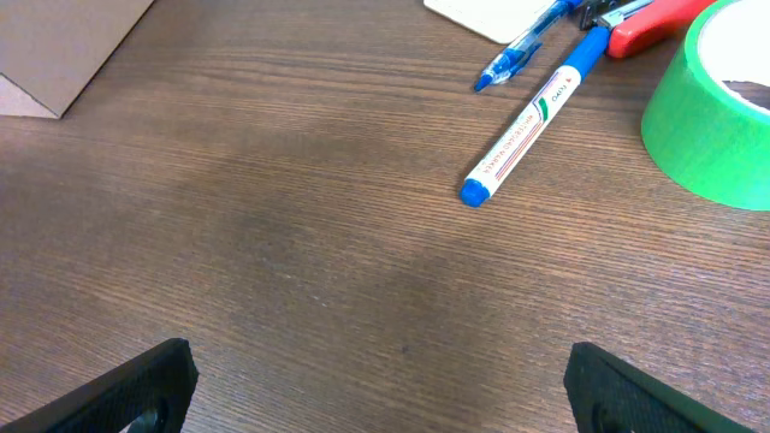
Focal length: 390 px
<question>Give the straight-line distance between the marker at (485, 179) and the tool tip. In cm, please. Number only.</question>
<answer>12.5</answer>
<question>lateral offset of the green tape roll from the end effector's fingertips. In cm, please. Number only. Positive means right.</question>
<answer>+13.7</answer>
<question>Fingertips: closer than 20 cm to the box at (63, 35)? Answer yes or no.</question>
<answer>No.</answer>
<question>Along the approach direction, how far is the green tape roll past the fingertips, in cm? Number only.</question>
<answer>9.5</answer>
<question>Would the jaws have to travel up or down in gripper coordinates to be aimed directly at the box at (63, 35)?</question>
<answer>up</answer>
